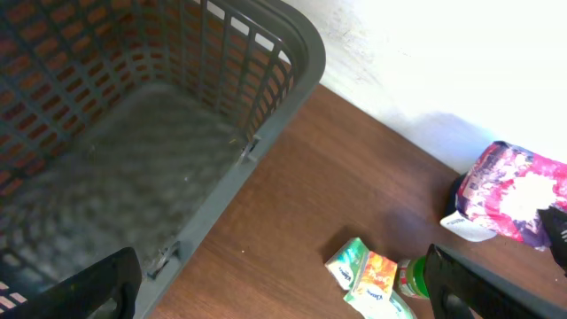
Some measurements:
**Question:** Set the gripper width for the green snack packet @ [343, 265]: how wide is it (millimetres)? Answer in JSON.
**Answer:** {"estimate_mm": 44}

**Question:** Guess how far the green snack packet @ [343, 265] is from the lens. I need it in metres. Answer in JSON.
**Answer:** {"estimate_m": 0.473}

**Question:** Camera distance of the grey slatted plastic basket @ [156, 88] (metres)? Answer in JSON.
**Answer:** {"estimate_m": 0.503}

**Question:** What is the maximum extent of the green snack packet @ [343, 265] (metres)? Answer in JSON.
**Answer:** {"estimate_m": 0.072}

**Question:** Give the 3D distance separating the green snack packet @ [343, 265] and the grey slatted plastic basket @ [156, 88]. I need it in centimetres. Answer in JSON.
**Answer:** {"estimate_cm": 44.1}

